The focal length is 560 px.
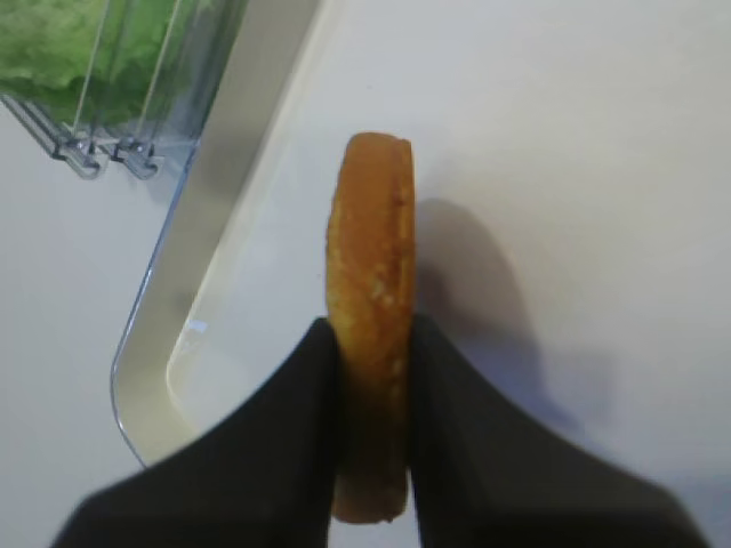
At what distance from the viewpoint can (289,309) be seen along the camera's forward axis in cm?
23.8

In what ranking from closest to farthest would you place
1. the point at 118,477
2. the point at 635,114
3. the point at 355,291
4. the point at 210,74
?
the point at 355,291, the point at 635,114, the point at 210,74, the point at 118,477

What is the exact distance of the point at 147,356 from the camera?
11.18 inches

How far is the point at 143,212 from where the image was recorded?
296mm

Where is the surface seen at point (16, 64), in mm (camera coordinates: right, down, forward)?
(-119, -63, 192)

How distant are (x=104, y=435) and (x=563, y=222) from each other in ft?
0.965

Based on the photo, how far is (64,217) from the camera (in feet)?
1.115

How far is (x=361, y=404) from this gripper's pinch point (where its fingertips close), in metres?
0.013

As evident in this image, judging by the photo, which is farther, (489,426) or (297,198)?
(297,198)

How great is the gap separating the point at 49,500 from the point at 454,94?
380 mm

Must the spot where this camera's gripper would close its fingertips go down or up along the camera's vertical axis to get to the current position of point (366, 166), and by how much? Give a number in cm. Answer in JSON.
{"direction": "up", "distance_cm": 4.5}

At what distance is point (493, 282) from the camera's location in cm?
18.4

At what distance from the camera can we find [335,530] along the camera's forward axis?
0.772 feet

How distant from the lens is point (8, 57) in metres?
0.192

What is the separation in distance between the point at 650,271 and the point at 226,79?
0.531 ft

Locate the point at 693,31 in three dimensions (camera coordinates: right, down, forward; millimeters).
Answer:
(86, -57, 148)

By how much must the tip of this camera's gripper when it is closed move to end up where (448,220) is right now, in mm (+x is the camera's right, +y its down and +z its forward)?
(27, -37, 70)

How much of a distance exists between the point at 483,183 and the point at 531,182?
0.62 inches

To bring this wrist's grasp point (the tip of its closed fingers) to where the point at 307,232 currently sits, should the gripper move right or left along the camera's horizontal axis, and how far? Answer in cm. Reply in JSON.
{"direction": "left", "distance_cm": 2.5}

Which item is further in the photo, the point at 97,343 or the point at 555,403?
the point at 97,343

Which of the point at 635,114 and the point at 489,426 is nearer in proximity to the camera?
the point at 489,426

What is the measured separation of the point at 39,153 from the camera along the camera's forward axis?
0.350 metres

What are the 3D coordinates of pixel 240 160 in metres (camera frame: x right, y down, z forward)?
(-0.054, -0.038, 0.240)

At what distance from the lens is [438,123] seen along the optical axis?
0.627ft

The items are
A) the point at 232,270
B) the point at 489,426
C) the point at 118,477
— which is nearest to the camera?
the point at 489,426

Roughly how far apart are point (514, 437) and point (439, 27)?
0.152 meters
